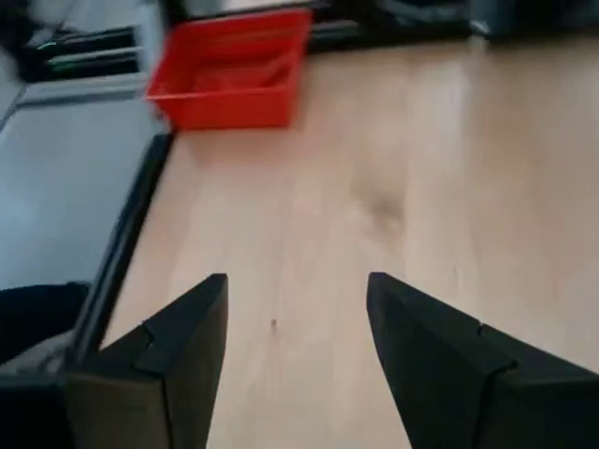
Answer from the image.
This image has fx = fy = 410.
The spot at pixel x=127, y=245 lies at roughly 364mm from the camera.
Between the spot at pixel x=564, y=134 and the spot at pixel x=397, y=30, the more distant from the lens is the spot at pixel x=397, y=30.
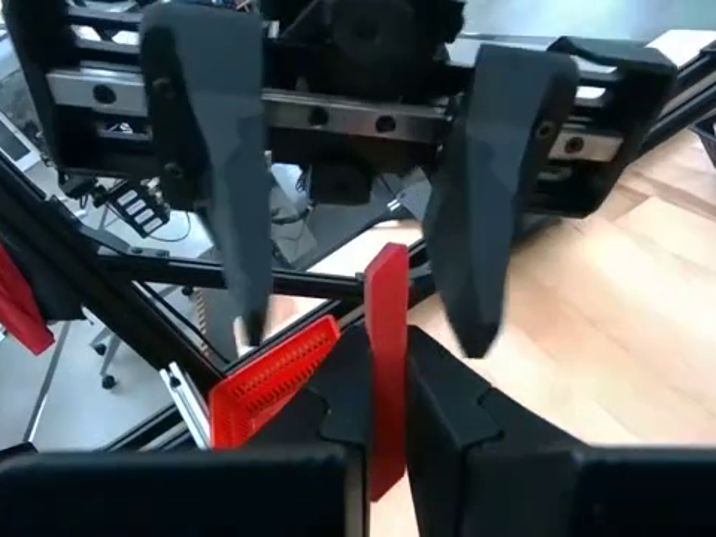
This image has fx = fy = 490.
The spot at pixel x=20, y=424 lies at roughly 2531mm from the camera.
Between the spot at pixel x=33, y=366 and the spot at pixel x=251, y=103, the more distant from the lens is the spot at pixel x=33, y=366.
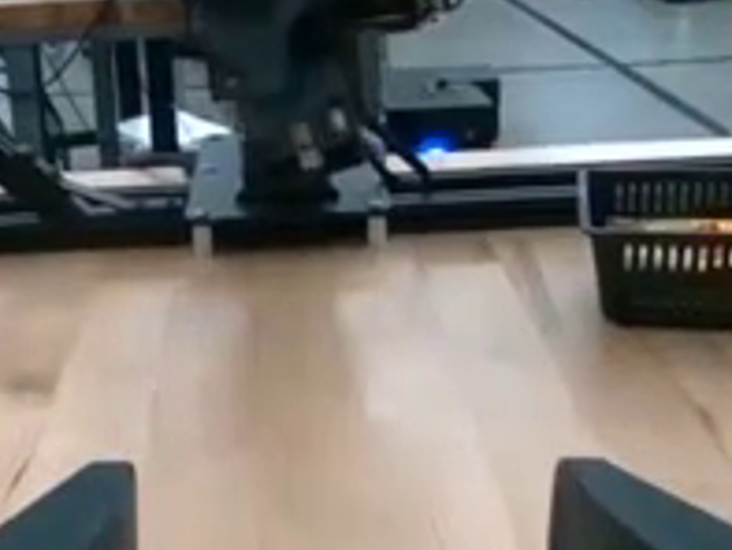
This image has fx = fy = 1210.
The spot at pixel x=588, y=24 lies at roughly 5136mm from the camera.
Between the spot at pixel x=570, y=35 and the spot at pixel x=522, y=399, the more distant from the lens is the spot at pixel x=570, y=35.
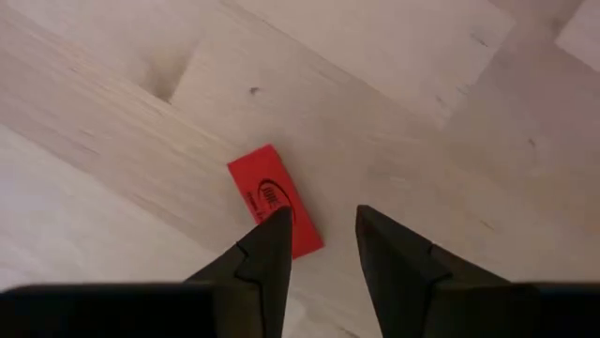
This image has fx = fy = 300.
The spot at pixel x=347, y=325 lies at roughly 135mm from the camera.
